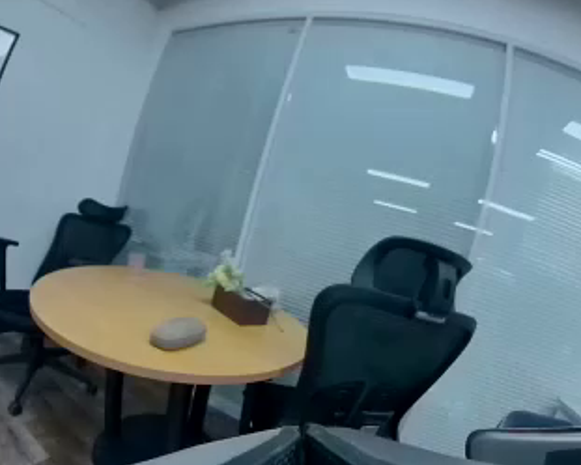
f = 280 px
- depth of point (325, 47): 146 centimetres.
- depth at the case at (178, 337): 60 centimetres.
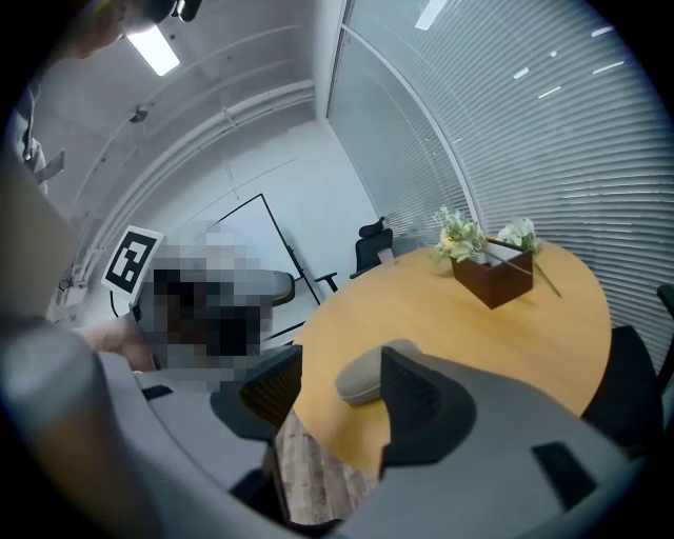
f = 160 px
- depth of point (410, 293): 50 centimetres.
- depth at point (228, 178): 155 centimetres.
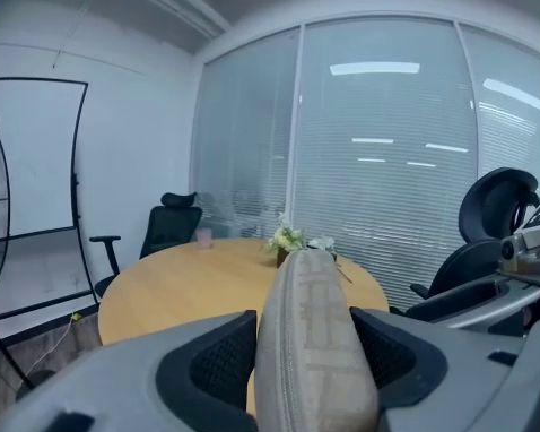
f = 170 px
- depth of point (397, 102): 67 centimetres.
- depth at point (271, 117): 109 centimetres.
